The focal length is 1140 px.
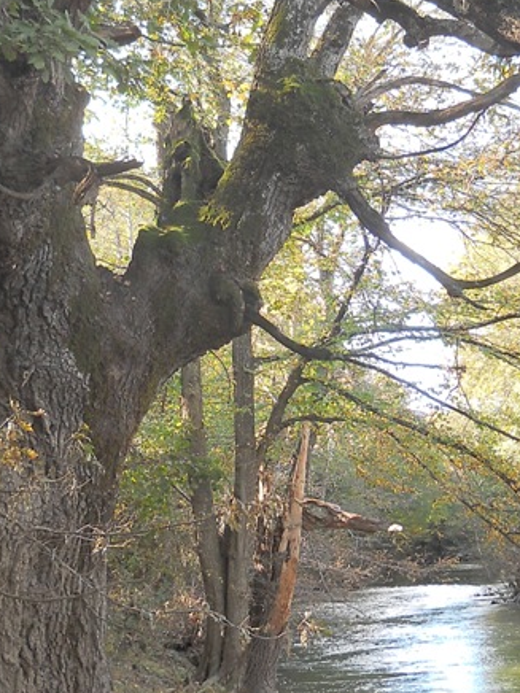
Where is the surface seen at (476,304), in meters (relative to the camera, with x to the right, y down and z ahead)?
(1.68, -0.33, 8.89)

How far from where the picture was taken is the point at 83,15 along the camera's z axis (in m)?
6.54

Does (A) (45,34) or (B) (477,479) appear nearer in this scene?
(A) (45,34)

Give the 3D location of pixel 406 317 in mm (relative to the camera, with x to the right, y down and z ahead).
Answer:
(1526, -312, 11921)

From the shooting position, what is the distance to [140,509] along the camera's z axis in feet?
43.0

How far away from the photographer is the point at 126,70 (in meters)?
6.32

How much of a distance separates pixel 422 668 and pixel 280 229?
15.7 meters

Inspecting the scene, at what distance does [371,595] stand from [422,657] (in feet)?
37.9

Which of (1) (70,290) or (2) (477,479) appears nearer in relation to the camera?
(1) (70,290)

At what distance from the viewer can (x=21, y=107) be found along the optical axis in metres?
5.93

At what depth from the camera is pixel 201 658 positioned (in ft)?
49.0

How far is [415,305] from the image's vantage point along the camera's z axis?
12.2m

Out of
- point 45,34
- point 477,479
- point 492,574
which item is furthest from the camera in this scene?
point 492,574

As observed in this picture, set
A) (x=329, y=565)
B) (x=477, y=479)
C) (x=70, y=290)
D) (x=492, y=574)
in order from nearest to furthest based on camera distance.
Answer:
(x=70, y=290)
(x=477, y=479)
(x=329, y=565)
(x=492, y=574)

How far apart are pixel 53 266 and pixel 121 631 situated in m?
9.55

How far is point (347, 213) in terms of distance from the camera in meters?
13.2

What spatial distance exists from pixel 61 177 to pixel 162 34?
3466 millimetres

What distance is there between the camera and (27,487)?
5.50 meters

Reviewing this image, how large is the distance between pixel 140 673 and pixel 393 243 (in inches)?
321

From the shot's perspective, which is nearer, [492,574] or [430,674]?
[430,674]

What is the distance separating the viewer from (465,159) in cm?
1228

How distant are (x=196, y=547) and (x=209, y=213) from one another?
26.8ft

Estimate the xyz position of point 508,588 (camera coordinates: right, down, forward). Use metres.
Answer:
(7.09, 6.90, 33.41)
